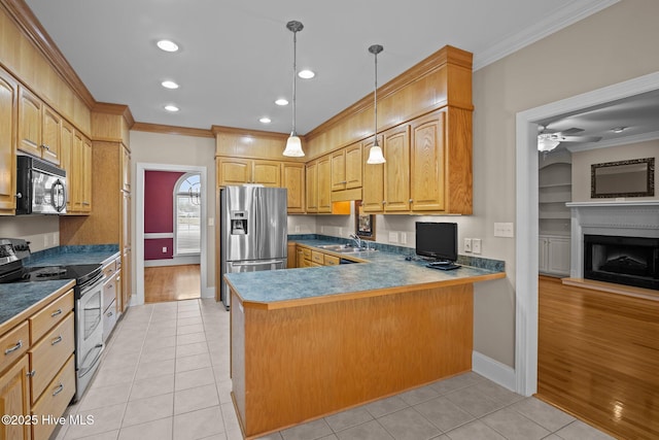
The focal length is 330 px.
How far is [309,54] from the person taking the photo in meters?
2.67

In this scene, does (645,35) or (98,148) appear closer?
(645,35)

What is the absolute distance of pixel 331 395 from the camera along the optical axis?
2158mm

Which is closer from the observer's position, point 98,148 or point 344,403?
point 344,403

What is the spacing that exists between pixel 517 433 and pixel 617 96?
6.73 feet

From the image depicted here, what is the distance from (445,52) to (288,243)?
143 inches

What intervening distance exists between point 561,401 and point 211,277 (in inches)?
181

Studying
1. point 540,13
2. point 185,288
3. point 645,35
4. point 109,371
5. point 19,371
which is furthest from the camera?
point 185,288

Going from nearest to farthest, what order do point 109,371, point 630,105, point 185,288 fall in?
point 109,371 < point 630,105 < point 185,288

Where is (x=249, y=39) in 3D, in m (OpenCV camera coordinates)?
(-0.60, -1.35, 2.46)

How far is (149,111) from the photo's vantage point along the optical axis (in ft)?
13.8

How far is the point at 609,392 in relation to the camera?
2404 millimetres

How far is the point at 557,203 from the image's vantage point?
6.72 m

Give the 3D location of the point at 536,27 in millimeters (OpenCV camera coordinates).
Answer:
(1417, -1315, 2244)

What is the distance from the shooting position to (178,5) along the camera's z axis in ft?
6.79

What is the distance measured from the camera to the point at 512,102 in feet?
8.11

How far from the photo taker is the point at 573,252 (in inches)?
249

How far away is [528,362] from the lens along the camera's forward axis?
2375 mm

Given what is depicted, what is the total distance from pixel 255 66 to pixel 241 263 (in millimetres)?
2653

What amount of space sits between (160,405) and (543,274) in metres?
7.22

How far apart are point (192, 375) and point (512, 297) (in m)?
2.62

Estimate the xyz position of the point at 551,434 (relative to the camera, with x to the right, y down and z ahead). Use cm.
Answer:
(133, 128, 196)

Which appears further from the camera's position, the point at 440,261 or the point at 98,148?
the point at 98,148
